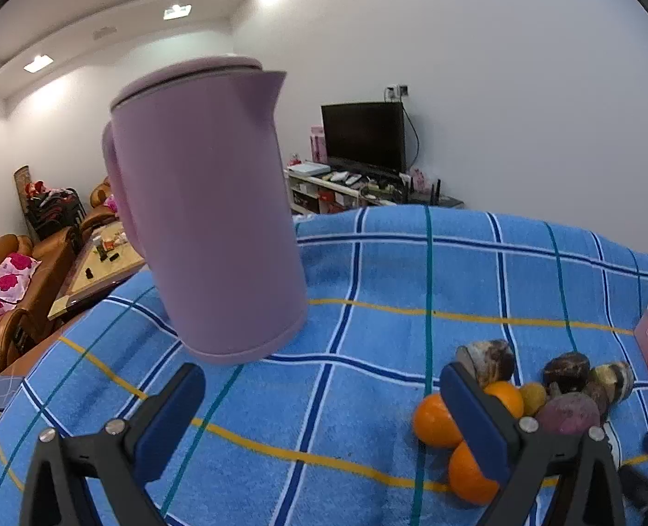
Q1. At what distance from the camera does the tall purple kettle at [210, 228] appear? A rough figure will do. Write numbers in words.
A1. Seventeen centimetres.

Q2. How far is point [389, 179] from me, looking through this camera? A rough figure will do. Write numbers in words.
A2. One hundred sixty-five centimetres.

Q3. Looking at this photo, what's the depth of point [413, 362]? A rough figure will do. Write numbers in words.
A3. Twenty centimetres.

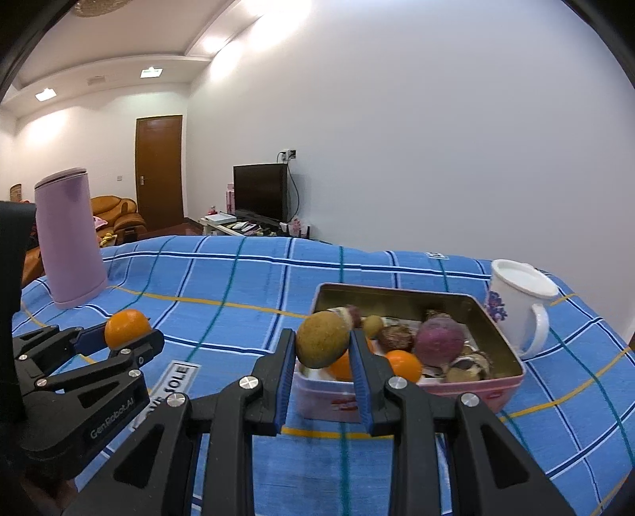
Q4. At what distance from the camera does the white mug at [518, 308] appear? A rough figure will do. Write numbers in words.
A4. Twenty centimetres.

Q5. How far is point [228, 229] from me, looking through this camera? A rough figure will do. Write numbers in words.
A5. Two hundred centimetres.

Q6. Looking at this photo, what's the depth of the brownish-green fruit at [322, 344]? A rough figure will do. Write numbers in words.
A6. Eleven centimetres.

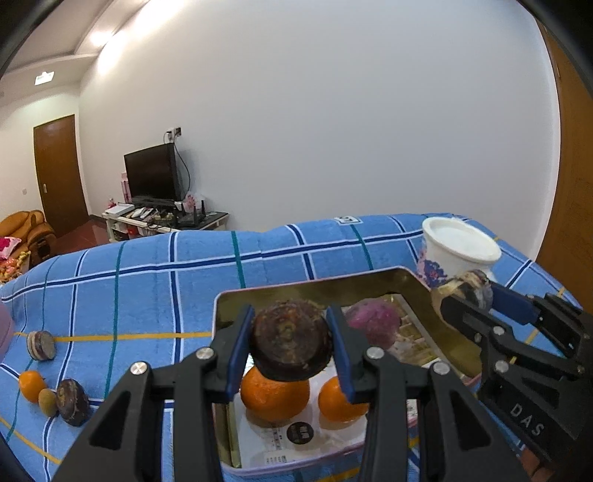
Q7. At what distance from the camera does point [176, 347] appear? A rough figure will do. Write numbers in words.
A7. Nineteen centimetres.

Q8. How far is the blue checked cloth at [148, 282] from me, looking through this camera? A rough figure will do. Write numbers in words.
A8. Twenty-two centimetres.

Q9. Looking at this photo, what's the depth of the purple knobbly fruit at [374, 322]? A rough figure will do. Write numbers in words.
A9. Sixteen centimetres.

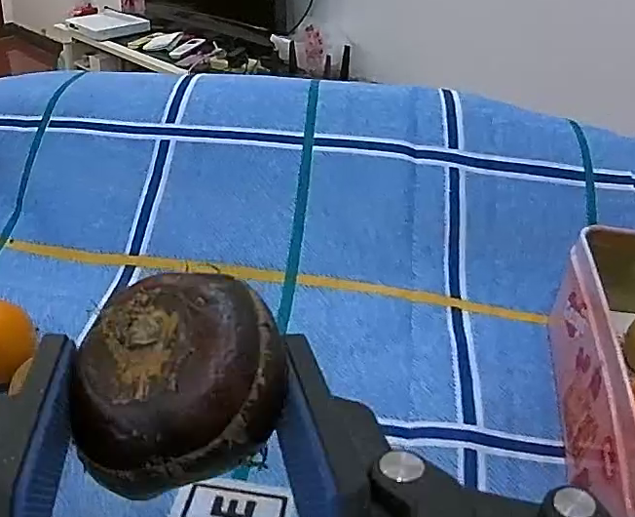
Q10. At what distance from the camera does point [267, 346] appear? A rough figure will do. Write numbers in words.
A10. Ten centimetres.

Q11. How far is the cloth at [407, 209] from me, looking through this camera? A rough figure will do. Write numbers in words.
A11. Thirty centimetres.

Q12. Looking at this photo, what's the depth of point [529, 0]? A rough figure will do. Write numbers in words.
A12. One hundred twenty-four centimetres.

